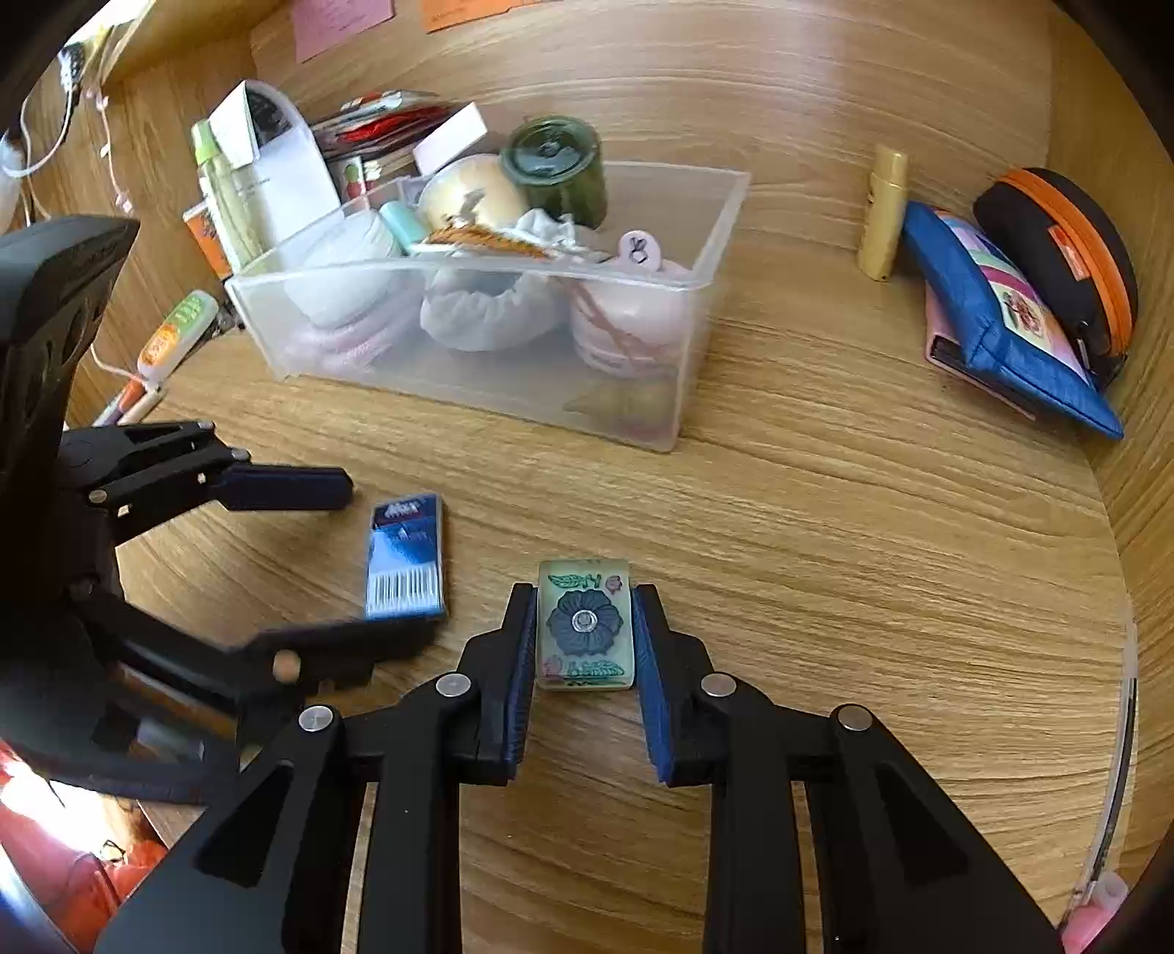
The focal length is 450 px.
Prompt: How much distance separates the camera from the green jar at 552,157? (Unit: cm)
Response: The green jar at 552,157 sits about 14.4 cm away.

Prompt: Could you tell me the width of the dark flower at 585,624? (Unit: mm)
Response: Something like 20 mm.

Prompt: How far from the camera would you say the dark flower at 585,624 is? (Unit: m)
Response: That's 0.116 m.

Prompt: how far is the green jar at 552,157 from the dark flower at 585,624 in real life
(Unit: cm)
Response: About 16.9 cm, straight-line.

